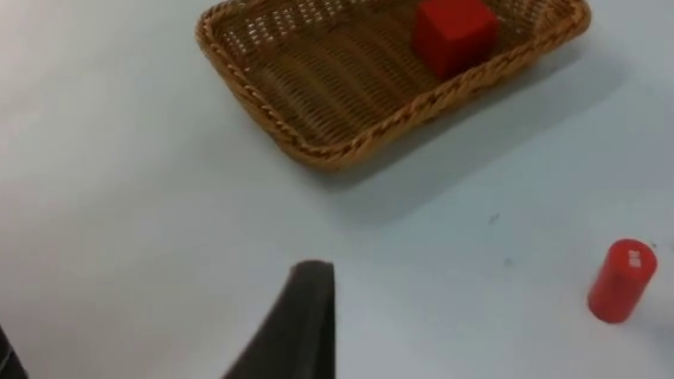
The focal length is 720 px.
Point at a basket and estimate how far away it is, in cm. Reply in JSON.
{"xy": [312, 52], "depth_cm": 64.4}
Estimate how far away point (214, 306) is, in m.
0.491
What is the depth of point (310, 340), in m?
0.084
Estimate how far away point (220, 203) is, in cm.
54.9
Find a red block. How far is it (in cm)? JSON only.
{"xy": [456, 29], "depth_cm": 58.5}
